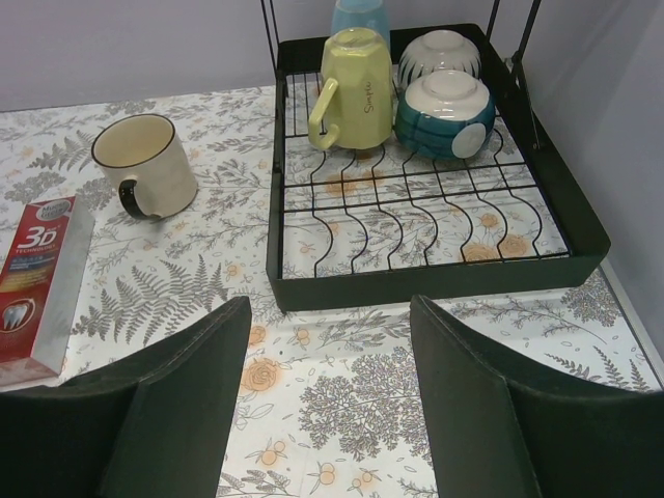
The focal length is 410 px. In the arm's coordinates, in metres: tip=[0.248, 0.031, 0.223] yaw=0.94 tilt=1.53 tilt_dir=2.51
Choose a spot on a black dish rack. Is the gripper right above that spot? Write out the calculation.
Black dish rack: pixel (351, 284)
Where the gripper would land: (351, 443)
Error right in the image ≈ 0.005 m
Error up in the image ≈ 0.107 m
Image right, in the arm's axes = (cos(yaw), sin(yaw)) = (cos(0.94), sin(0.94)) = (0.590, 0.808)
Image up, in the arm's axes = (-sin(yaw), cos(yaw)) = (-0.808, 0.590)
Move = error right · image right + error up · image up = 0.005 · (0.590, 0.808) + 0.107 · (-0.808, 0.590) = (-0.084, 0.067) m
Target = tip + move = (0.248, 0.031) + (-0.084, 0.067) = (0.164, 0.098) m
Length of the move = √((-0.084)² + 0.067²) = 0.107 m
Lined up (within 0.02 m)? 0.107 ≥ 0.02, so no
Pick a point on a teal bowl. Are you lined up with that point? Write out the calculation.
Teal bowl: pixel (446, 113)
Where the gripper would land: (351, 443)
Error right in the image ≈ 0.113 m
Error up in the image ≈ 0.305 m
Image right, in the arm's axes = (cos(yaw), sin(yaw)) = (cos(0.94), sin(0.94)) = (0.590, 0.808)
Image up, in the arm's axes = (-sin(yaw), cos(yaw)) = (-0.808, 0.590)
Move = error right · image right + error up · image up = 0.113 · (0.590, 0.808) + 0.305 · (-0.808, 0.590) = (-0.180, 0.271) m
Target = tip + move = (0.248, 0.031) + (-0.180, 0.271) = (0.068, 0.302) m
Length of the move = √((-0.180)² + 0.271²) = 0.325 m
Lined up (within 0.02 m)? 0.325 ≥ 0.02, so no
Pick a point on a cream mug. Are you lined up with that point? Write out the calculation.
Cream mug: pixel (141, 182)
Where the gripper would land: (351, 443)
Error right in the image ≈ -0.208 m
Error up in the image ≈ 0.237 m
Image right, in the arm's axes = (cos(yaw), sin(yaw)) = (cos(0.94), sin(0.94)) = (0.590, 0.808)
Image up, in the arm's axes = (-sin(yaw), cos(yaw)) = (-0.808, 0.590)
Move = error right · image right + error up · image up = -0.208 · (0.590, 0.808) + 0.237 · (-0.808, 0.590) = (-0.314, -0.028) m
Target = tip + move = (0.248, 0.031) + (-0.314, -0.028) = (-0.066, 0.003) m
Length of the move = √((-0.314)² + (-0.028)²) = 0.315 m
Lined up (within 0.02 m)? 0.315 ≥ 0.02, so no
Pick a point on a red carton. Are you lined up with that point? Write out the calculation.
Red carton: pixel (45, 265)
Where the gripper would land: (351, 443)
Error right in the image ≈ -0.297 m
Error up in the image ≈ 0.157 m
Image right, in the arm's axes = (cos(yaw), sin(yaw)) = (cos(0.94), sin(0.94)) = (0.590, 0.808)
Image up, in the arm's axes = (-sin(yaw), cos(yaw)) = (-0.808, 0.590)
Move = error right · image right + error up · image up = -0.297 · (0.590, 0.808) + 0.157 · (-0.808, 0.590) = (-0.302, -0.147) m
Target = tip + move = (0.248, 0.031) + (-0.302, -0.147) = (-0.054, -0.116) m
Length of the move = √((-0.302)² + (-0.147)²) = 0.336 m
Lined up (within 0.02 m)? 0.336 ≥ 0.02, so no
